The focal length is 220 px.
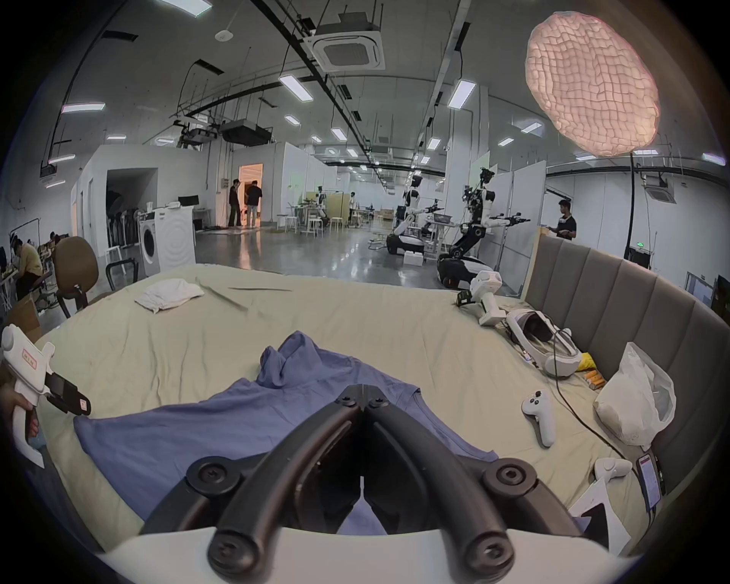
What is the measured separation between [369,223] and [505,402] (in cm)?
662.8

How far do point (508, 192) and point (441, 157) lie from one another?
4284 mm

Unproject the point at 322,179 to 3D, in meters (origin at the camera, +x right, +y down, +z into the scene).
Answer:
(-1.413, -3.758, 6.498)

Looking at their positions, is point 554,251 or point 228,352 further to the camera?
point 554,251

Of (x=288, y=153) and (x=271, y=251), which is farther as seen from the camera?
(x=288, y=153)

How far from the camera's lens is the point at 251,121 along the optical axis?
4475 mm

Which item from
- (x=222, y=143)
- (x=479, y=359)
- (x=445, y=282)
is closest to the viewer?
(x=479, y=359)

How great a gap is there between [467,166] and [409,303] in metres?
5.839

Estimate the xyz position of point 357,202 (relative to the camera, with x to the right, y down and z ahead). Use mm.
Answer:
(-260, -2873, 6495)

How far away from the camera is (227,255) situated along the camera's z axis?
3308mm

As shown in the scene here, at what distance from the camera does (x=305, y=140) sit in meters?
6.127

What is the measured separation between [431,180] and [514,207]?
4.289m

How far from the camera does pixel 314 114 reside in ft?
17.220

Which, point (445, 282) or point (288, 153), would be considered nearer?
point (445, 282)

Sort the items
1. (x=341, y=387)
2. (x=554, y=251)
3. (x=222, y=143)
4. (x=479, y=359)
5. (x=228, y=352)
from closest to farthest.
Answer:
(x=341, y=387) → (x=228, y=352) → (x=479, y=359) → (x=554, y=251) → (x=222, y=143)

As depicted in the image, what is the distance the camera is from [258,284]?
82.4cm

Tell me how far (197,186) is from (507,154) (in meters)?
10.064

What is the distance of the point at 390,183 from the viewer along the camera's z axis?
6.461 m

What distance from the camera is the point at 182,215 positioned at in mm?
1847

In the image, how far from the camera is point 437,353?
51.3cm

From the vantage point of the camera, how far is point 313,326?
580 millimetres

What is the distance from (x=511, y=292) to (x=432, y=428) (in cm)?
289.8

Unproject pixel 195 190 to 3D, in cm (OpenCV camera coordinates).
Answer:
(-556.1, -333.9, 513.6)
